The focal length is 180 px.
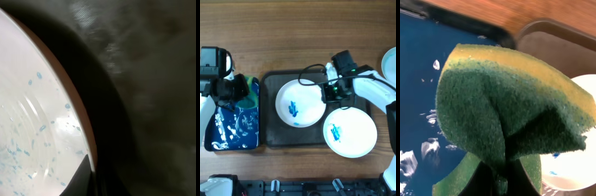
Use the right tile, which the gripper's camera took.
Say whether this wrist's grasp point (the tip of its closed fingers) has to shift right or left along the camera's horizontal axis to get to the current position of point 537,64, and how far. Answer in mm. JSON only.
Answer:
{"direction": "right", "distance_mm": 18}

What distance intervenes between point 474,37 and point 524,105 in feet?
0.529

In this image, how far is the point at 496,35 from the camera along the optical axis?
0.217 m

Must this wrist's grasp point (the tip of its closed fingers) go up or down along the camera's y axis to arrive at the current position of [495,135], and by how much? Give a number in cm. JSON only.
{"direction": "up", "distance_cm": 1.8}

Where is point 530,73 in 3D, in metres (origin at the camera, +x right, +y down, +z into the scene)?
(0.014, -0.011, 0.078)

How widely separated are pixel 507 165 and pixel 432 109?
0.544ft

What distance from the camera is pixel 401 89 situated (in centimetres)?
20.5

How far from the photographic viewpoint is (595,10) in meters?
0.252

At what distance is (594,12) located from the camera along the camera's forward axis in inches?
9.94

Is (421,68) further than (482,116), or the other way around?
(421,68)

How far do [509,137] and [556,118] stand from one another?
0.022m

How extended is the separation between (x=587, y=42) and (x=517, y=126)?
0.747 ft

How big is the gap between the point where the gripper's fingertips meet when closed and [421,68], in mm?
157

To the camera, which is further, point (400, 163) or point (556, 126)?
point (400, 163)

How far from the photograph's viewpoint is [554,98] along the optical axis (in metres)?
0.074

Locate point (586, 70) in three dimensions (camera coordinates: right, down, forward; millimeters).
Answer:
(134, -42, 264)

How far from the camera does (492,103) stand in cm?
7.8

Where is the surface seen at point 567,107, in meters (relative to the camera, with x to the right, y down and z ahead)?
(0.029, 0.004, 0.073)

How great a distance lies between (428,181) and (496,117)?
20.6 cm

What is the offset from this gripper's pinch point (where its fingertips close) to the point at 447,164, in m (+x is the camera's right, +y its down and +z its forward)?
(-0.068, 0.055, 0.140)

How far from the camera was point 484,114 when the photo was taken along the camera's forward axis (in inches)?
3.04

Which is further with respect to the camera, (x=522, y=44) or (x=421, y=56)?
(x=522, y=44)

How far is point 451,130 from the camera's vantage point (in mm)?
82

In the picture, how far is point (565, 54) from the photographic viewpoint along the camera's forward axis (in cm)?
25.0

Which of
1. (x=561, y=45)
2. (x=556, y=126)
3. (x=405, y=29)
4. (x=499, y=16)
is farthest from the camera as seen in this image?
(x=561, y=45)

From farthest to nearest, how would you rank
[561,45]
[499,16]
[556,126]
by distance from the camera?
[561,45]
[499,16]
[556,126]

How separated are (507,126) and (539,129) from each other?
0.014 meters
